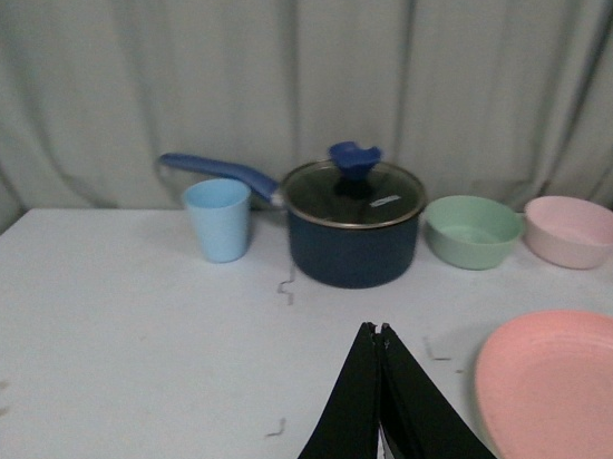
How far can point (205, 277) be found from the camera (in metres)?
0.53

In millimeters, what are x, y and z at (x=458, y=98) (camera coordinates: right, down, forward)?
(180, -155, 518)

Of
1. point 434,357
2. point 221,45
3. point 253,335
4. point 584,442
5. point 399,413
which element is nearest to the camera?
point 399,413

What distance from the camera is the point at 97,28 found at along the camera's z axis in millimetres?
489

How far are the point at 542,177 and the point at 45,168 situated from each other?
2.187 ft

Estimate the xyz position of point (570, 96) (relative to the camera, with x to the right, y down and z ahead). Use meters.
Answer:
(0.315, -0.159, 0.514)

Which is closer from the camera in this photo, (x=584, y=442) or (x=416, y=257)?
(x=584, y=442)

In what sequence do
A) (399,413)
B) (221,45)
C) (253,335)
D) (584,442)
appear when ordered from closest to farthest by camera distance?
(399,413) < (584,442) < (253,335) < (221,45)

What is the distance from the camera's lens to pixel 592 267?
53.6 cm

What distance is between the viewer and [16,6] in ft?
1.61

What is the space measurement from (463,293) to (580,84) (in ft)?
0.96

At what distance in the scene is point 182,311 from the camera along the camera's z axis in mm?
486

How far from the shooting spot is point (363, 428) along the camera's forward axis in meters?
0.07

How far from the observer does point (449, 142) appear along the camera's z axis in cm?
55.1

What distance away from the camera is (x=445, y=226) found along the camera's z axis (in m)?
0.60

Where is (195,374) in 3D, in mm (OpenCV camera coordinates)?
(-102, 134, 414)

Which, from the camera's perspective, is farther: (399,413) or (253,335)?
(253,335)

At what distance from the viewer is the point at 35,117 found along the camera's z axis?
22.20 inches

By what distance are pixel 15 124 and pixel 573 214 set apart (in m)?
0.74

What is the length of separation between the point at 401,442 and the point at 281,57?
493 mm

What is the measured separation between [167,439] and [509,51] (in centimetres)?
52.4

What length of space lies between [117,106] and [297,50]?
8.92 inches

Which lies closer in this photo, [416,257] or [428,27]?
[428,27]
